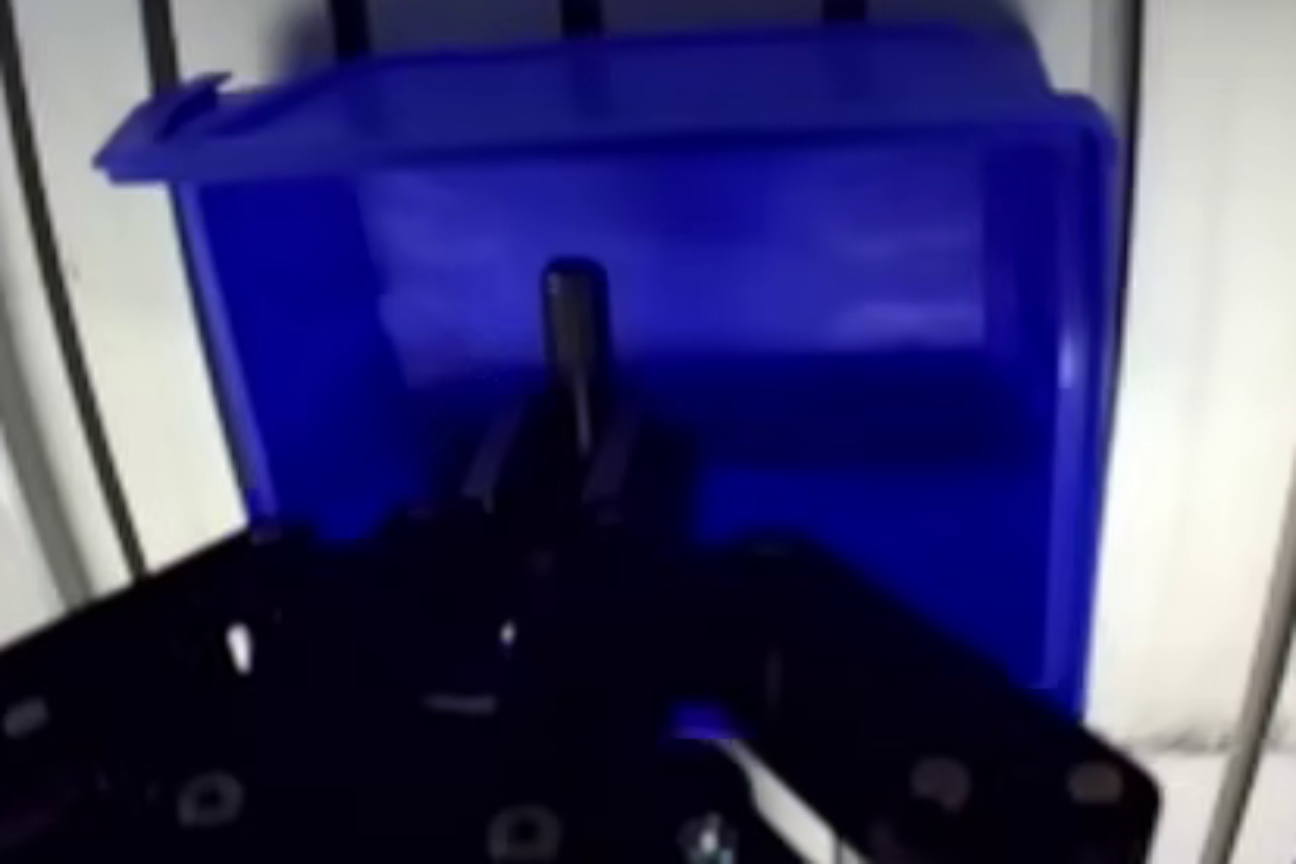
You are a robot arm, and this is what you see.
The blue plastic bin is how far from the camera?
232 mm from the camera.
